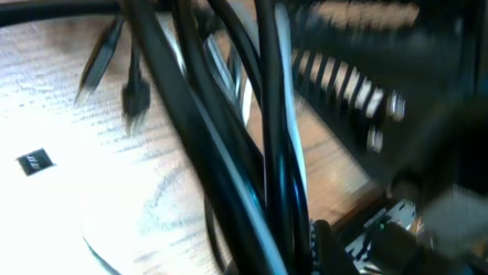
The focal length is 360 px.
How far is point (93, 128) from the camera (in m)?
0.218
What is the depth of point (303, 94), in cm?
14.0
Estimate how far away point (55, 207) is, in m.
0.218
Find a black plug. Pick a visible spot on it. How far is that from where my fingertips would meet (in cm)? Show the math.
Where the fingertips would meet: pixel (290, 239), depth ≈ 9.5 cm
Black plug: pixel (104, 51), depth ≈ 20.7 cm
Forward = object depth - fingertip depth = 20.7 - 9.5 = 11.2 cm
Right of the fingertips ≈ -10.9 cm
Down from the fingertips ≈ -6.9 cm
Total distance = sqrt(forward^2 + right^2 + down^2) = sqrt(11.2^2 + (-10.9)^2 + (-6.9)^2) = 17.1 cm
